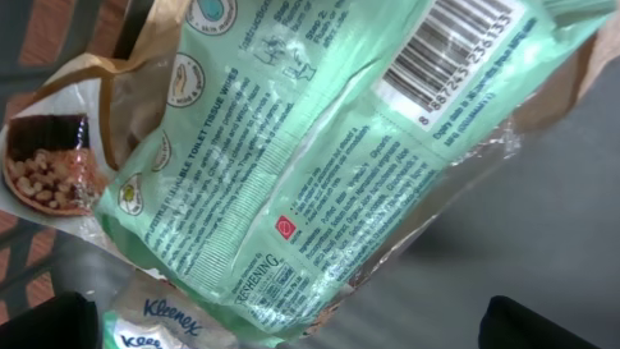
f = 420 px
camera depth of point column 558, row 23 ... 0.08 m.
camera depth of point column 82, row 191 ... 0.14 m.
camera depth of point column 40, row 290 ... 0.19 m.
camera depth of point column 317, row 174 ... 0.10 m.
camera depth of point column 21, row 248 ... 0.16 m.
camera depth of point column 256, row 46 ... 0.09 m.
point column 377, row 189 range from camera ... 0.10 m.
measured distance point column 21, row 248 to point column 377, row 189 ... 0.15 m.
